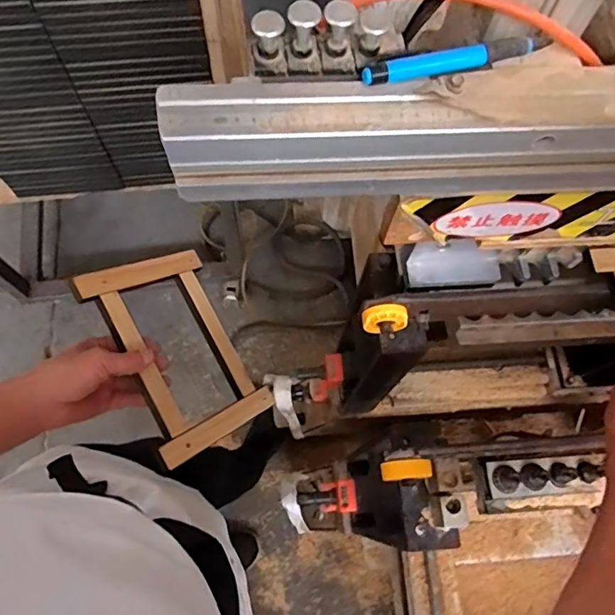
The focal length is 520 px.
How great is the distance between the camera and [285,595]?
137.4cm

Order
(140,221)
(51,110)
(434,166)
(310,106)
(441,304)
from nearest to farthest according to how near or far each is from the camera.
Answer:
(310,106), (434,166), (441,304), (51,110), (140,221)

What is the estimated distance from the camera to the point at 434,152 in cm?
35.0

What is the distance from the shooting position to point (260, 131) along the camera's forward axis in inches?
12.61

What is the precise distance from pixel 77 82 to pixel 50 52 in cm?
5.5

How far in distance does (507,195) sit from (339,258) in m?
1.310

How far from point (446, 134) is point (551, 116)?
6.4 centimetres

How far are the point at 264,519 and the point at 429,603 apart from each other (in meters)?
0.501

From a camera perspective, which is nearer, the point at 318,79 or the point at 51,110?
the point at 318,79

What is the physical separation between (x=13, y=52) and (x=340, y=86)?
55.4cm

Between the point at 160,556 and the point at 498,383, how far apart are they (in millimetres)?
812

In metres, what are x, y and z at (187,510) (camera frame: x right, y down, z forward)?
(-0.115, 0.195, 0.502)

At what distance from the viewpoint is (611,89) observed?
12.98 inches

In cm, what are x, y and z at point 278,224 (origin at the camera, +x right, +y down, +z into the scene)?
(-9.8, -27.6, 174.6)

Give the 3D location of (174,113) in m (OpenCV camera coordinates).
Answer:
(-0.080, -0.117, 0.315)

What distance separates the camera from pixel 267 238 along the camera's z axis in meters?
1.698

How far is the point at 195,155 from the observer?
331mm

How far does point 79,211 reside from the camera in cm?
170.6

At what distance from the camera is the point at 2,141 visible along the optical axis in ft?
2.645

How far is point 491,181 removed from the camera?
1.286ft

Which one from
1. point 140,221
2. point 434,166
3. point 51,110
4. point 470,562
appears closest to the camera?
point 434,166

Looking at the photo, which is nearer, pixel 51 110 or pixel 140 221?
pixel 51 110

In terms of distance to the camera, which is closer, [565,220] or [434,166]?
[434,166]
